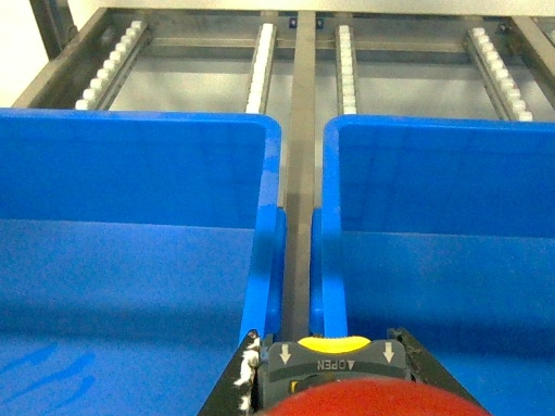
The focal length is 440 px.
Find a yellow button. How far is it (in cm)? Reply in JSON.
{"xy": [332, 345], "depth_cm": 9.3}
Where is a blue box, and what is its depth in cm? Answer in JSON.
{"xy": [108, 244], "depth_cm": 52.6}
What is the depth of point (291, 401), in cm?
7.0
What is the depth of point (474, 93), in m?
1.044
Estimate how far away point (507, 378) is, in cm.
42.8
